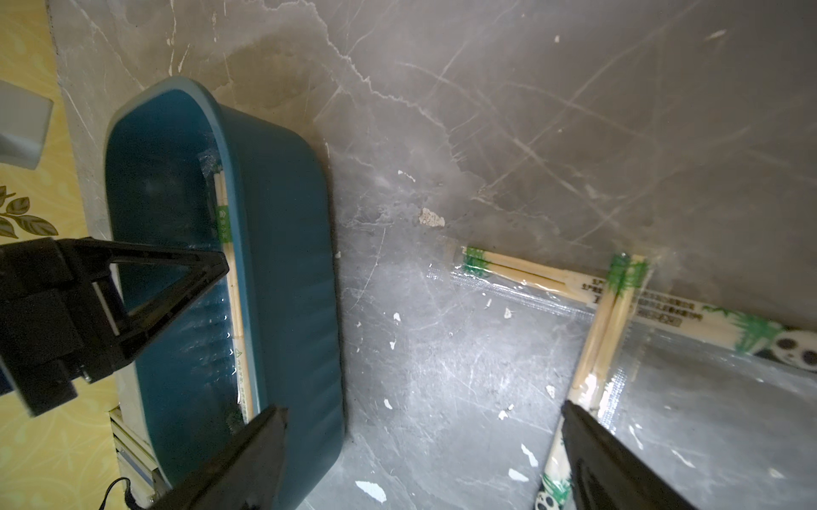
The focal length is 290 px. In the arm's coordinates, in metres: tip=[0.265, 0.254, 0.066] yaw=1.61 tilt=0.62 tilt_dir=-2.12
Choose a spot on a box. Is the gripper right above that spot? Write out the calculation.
Box: pixel (283, 264)
Spot straight below the gripper: (475, 348)
Gap right in the image ≈ -0.085 m
Gap up in the image ≈ 0.039 m
Image right, in the arm's axes = (cos(yaw), sin(yaw)) = (cos(1.61), sin(1.61)) = (-0.039, 0.999)
Image up, in the arm's axes = (-sin(yaw), cos(yaw)) = (-0.999, -0.039)
Move = gap right × image right + gap up × image up = -0.085 × (-0.039, 0.999) + 0.039 × (-0.999, -0.039) = (-0.036, -0.086) m
Target = tip + move = (0.265, 0.254) + (-0.036, -0.086) = (0.229, 0.168) m
Distance to move = √((-0.036)² + (-0.086)²) = 0.093 m
Lined up (within 0.02 m)? 0.093 ≥ 0.02, so no
